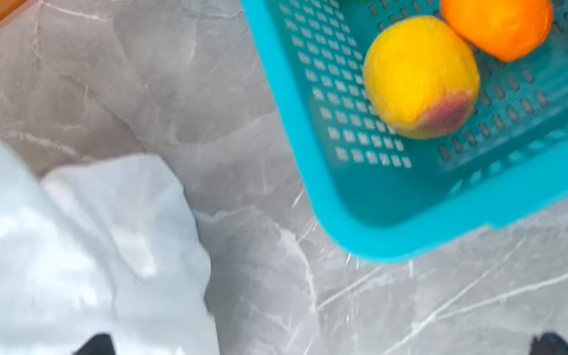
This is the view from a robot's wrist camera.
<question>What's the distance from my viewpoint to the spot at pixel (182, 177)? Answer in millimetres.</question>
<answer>392</answer>
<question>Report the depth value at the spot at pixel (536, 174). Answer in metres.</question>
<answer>0.171</answer>
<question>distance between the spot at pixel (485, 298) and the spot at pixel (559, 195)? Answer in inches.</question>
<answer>4.7</answer>
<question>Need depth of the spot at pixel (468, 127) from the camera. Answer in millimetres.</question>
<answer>284</answer>
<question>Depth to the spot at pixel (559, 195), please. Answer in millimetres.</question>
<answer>167</answer>
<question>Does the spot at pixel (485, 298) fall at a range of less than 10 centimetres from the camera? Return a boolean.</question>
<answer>False</answer>
